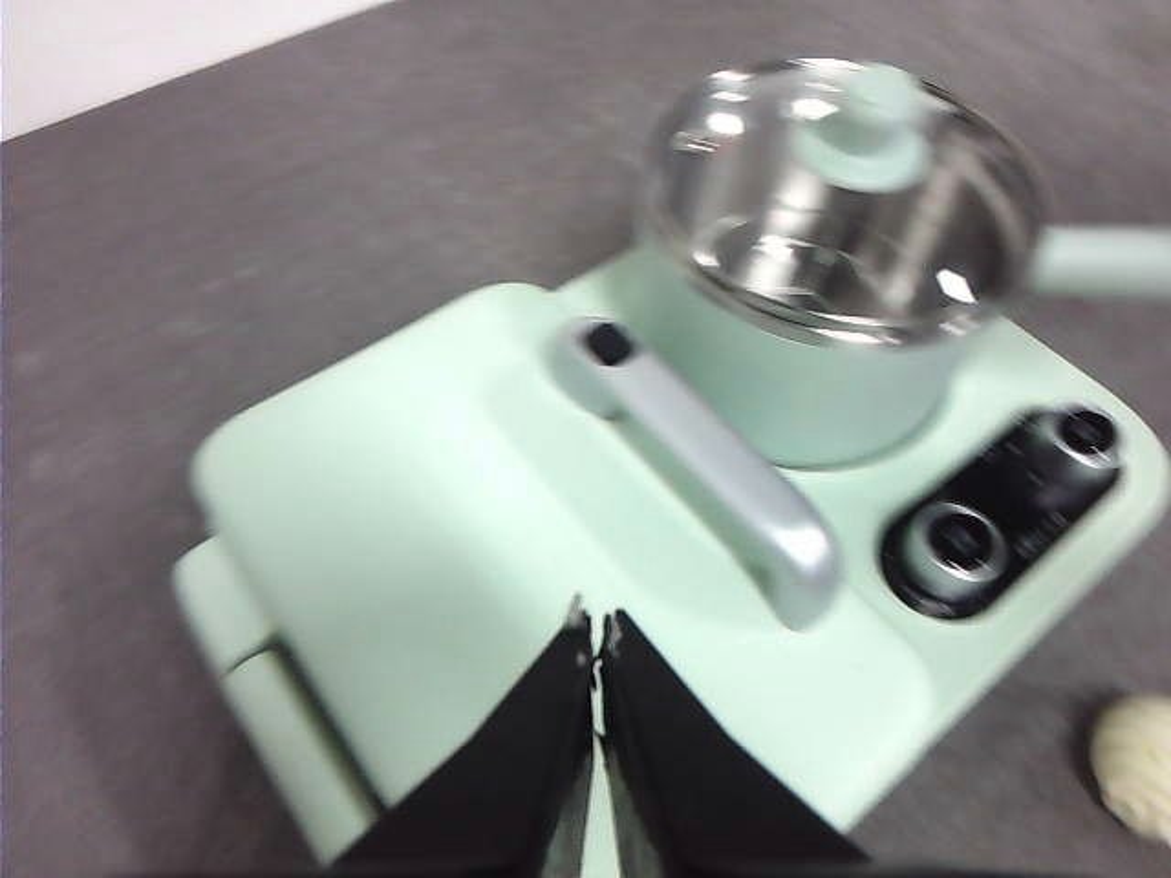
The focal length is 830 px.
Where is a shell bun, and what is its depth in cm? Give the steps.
Position in the image: (1138, 758)
Endpoints: (1128, 697), (1128, 827)
Span in the image = 827 - 697 = 130 px
Physical span ~ 5.0 cm
Distance from the camera = focal length * physical span / span in the image = 830 * 5.0 / 130 = 31.9 cm
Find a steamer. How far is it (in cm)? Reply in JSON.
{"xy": [824, 392], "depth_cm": 31.7}
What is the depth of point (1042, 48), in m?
0.649
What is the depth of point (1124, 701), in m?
0.347
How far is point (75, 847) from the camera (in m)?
0.322
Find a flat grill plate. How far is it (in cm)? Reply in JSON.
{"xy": [460, 531], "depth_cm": 30.5}
